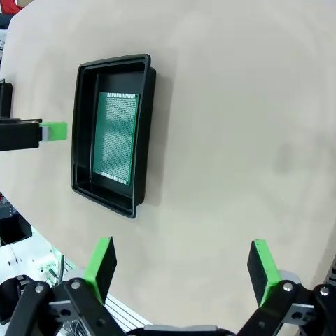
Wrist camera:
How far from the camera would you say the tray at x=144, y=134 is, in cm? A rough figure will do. About 28 cm from the camera.
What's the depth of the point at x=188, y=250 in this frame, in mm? It's about 286 mm away.
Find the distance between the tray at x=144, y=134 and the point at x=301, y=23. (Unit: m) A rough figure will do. I'd say 0.20 m.
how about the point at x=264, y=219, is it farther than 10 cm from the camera yes
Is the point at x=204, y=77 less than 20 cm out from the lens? no
